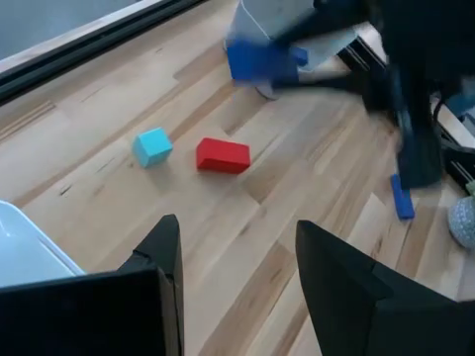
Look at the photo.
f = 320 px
In this image, is the teal block narrower than 3 centimetres? Format: JSON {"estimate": false}
What's the distance to the teal block from the camera position? [centimetres] Format: JSON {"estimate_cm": 34.8}
